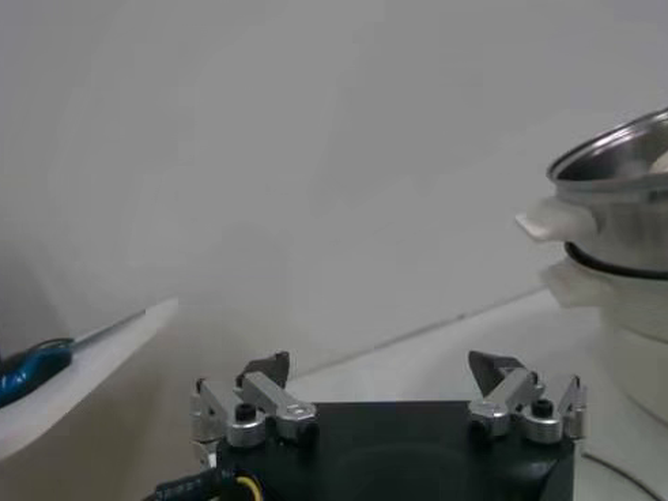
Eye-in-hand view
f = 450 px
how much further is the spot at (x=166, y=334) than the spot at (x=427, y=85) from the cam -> The spot at (x=166, y=334) sits 11.9 cm further back.
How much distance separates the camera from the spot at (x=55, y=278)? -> 74.6 cm.
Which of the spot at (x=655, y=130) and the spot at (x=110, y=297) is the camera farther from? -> The spot at (x=110, y=297), it's more distant.
